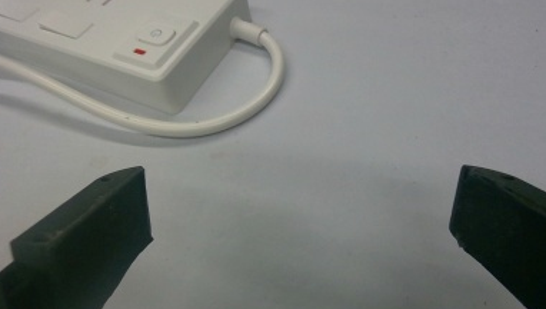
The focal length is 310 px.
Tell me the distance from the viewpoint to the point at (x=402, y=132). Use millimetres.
Around 148mm.

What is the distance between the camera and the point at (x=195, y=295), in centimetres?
11.5cm, roughly.

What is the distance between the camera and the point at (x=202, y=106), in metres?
About 0.166m from the camera.

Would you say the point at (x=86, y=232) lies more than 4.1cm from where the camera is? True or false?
True.

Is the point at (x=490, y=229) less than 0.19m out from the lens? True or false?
True.

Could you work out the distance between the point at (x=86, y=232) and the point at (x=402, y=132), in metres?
~0.134m

